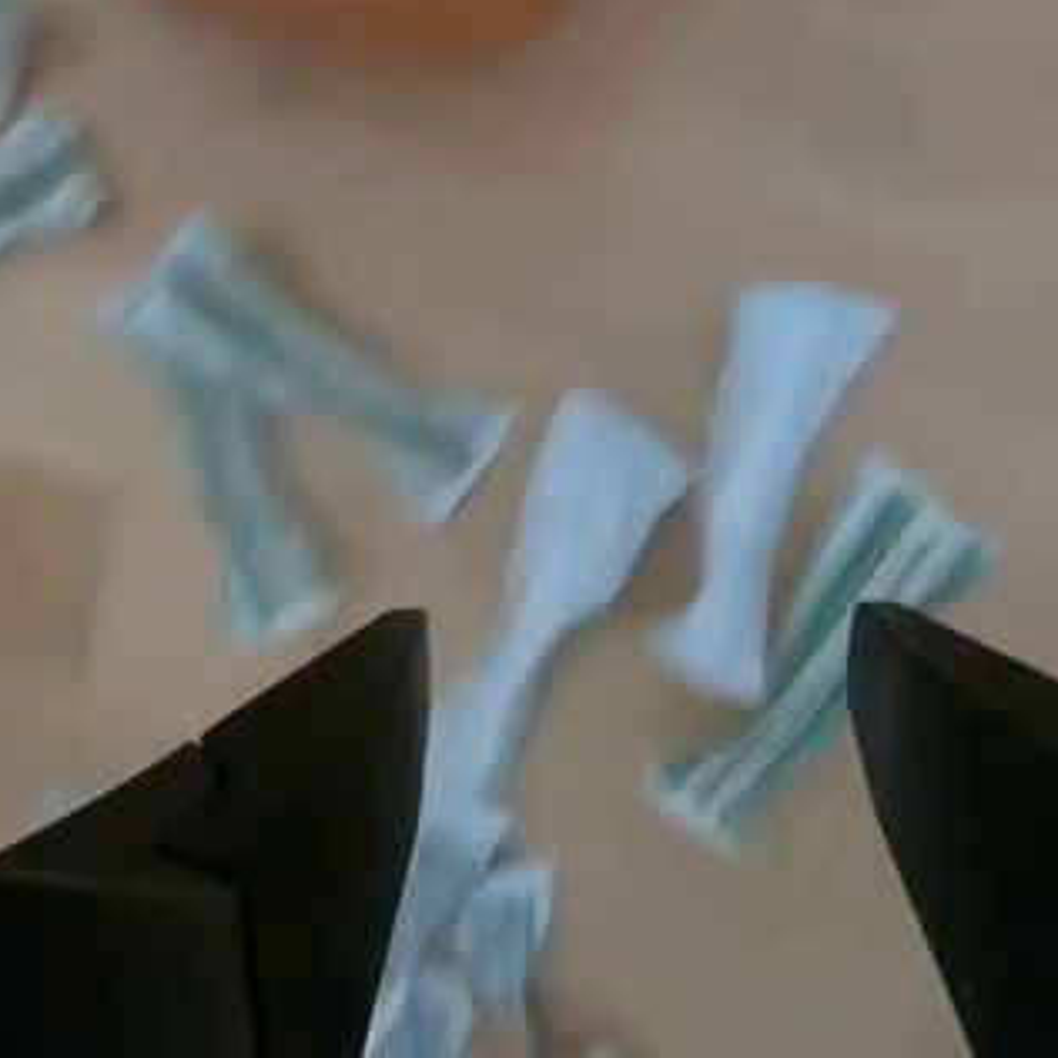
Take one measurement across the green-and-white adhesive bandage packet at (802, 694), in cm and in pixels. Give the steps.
True size ≈ 9.1 cm
Endpoints: (701, 839), (939, 499)
Size in the image = sqrt((939 - 701)^2 + (839 - 499)^2) = 415 px
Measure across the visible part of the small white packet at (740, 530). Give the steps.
True size ≈ 9.1 cm
Endpoints: (689, 684), (823, 284)
Size in the image = sqrt((823 - 689)^2 + (684 - 284)^2) = 422 px
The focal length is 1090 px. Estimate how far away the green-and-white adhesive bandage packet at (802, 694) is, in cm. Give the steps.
Distance = focal length * true size / size in the image = 1090 * 9.1 / 415 = 23.9 cm
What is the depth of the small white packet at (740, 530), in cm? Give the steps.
Distance = focal length * true size / size in the image = 1090 * 9.1 / 422 = 23.5 cm
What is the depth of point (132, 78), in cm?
25.5
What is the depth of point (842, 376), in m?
0.23
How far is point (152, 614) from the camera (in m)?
0.26
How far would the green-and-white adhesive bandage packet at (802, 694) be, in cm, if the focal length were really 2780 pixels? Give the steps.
Distance = focal length * true size / size in the image = 2780 * 9.1 / 415 = 61.0 cm
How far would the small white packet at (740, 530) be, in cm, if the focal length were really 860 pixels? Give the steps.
Distance = focal length * true size / size in the image = 860 * 9.1 / 422 = 18.5 cm
